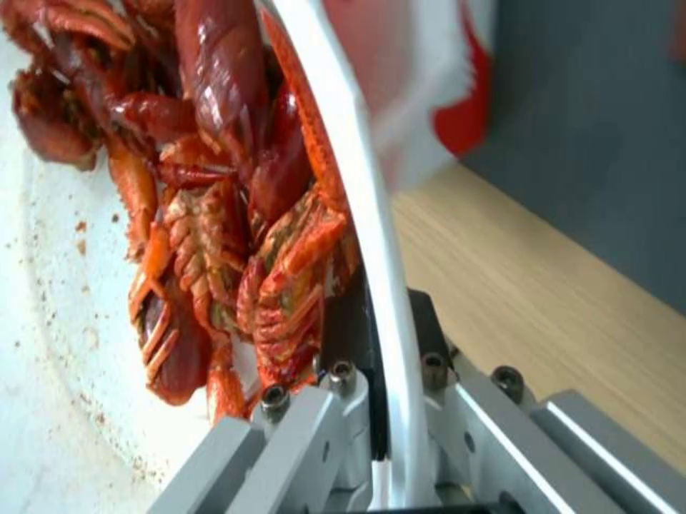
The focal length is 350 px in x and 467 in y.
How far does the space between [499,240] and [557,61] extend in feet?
0.569

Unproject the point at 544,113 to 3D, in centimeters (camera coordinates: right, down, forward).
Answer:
(21.7, -11.9, 37.4)

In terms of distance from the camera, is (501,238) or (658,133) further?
(501,238)

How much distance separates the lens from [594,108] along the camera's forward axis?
33.1 centimetres

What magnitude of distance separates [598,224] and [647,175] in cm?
6.1

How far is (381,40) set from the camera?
298 millimetres

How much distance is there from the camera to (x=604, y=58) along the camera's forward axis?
309 millimetres

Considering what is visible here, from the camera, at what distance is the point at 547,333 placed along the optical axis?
1.582ft

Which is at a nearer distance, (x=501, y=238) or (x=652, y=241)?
(x=652, y=241)

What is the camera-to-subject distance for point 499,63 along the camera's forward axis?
1.297ft

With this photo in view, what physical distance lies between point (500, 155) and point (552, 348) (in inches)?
8.54

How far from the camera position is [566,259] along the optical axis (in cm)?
41.5

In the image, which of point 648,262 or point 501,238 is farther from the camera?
point 501,238

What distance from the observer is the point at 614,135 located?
1.069 ft

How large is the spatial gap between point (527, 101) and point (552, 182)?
0.244 ft

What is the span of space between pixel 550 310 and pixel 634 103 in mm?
222

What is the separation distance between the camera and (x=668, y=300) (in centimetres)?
34.0

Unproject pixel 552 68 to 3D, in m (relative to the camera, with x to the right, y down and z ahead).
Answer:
(0.212, -0.146, 0.350)

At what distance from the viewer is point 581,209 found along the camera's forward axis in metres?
0.378

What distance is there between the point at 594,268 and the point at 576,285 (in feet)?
0.106

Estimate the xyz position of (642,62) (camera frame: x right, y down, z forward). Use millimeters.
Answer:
(249, -124, 289)
